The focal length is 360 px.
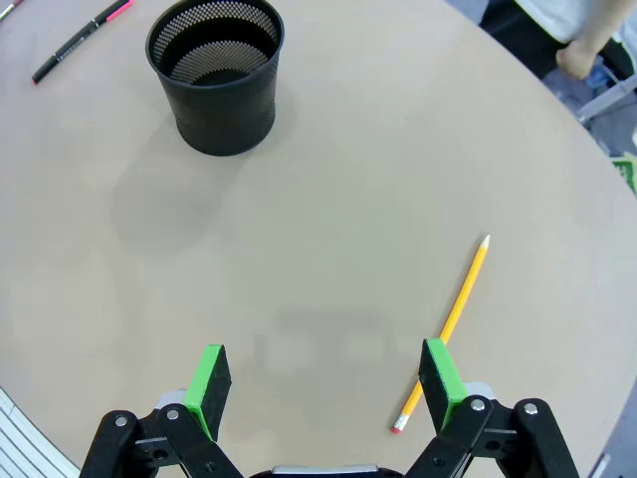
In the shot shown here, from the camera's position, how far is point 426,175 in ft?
0.969

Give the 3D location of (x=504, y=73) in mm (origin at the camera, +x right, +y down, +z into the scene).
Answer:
(206, -194, 332)

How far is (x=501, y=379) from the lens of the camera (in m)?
0.280

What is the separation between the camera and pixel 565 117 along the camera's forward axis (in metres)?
0.341

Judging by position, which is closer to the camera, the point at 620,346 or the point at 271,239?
the point at 271,239

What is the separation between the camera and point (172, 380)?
9.46 inches

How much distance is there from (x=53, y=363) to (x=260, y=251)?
0.649 feet

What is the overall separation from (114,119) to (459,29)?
14.35 inches

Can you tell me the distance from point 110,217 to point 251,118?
0.135m

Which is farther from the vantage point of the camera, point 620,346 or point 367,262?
point 620,346

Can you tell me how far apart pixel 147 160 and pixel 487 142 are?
0.304 metres

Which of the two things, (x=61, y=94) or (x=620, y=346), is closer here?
(x=61, y=94)

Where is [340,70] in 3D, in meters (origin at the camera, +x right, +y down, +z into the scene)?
(0.020, -0.160, 0.298)

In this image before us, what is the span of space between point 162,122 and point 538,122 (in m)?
0.378

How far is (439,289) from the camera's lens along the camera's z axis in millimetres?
283

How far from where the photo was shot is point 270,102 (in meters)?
0.240

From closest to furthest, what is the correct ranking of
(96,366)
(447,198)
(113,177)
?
(96,366) < (113,177) < (447,198)

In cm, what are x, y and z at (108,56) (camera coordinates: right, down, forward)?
(-19.9, -18.1, 26.7)

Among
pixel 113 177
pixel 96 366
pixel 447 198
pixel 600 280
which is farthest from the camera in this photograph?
pixel 600 280

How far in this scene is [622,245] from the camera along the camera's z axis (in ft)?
1.087

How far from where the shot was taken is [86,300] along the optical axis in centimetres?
23.7

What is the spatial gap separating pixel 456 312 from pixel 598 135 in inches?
68.25

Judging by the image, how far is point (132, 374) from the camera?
0.774 feet
